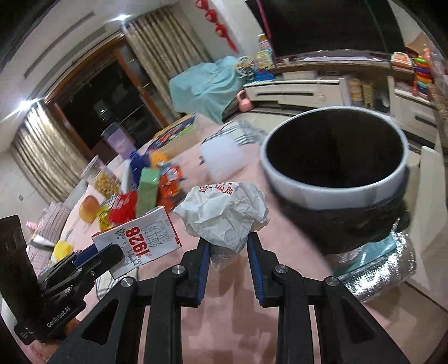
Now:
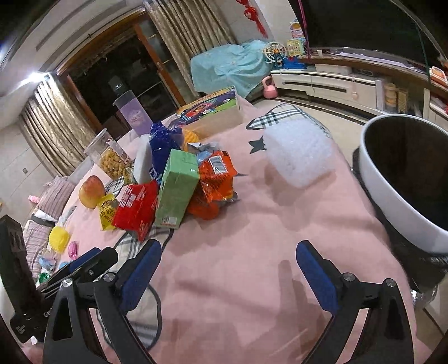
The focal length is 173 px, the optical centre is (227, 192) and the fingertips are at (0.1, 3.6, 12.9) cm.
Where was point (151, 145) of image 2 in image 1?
[131, 167]
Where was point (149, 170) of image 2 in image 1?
[132, 185]
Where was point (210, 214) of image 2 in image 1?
[168, 207]
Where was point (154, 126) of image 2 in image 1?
[131, 154]
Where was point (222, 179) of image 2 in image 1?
[171, 183]
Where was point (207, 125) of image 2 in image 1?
[173, 147]
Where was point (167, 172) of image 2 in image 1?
[140, 183]
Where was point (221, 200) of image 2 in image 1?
[172, 196]
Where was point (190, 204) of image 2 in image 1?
[157, 202]
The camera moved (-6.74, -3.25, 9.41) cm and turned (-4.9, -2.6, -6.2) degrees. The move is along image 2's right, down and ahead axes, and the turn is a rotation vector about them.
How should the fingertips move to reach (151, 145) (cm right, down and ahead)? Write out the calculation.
Same point in image 1: (131, 167)
Lens distortion: too large to triangulate
Estimated depth ≈ 19.5 cm
Right of the camera ≈ -9.5 cm
Down from the camera ≈ -5.9 cm
From the fingertips = (right, down, depth) − fingertips = (-9.5, -5.9, 19.5) − (0.1, 3.6, 12.9) = (-9.6, -9.5, 6.6) cm
Between the fingers? no
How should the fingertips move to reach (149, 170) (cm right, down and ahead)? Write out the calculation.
Same point in image 1: (132, 185)
Lens distortion: too large to triangulate
Estimated depth ≈ 24.7 cm
Right of the camera ≈ -12.0 cm
Down from the camera ≈ -3.3 cm
From the fingertips = (right, down, depth) − fingertips = (-12.0, -3.3, 24.7) − (0.1, 3.6, 12.9) = (-12.1, -6.9, 11.8) cm
Between the fingers? no
